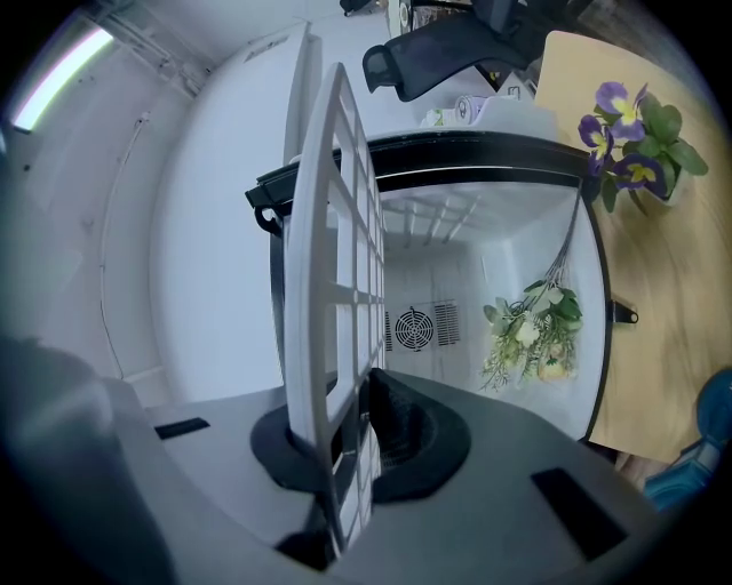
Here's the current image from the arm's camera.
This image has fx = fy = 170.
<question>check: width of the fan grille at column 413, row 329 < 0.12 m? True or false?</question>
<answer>True.</answer>
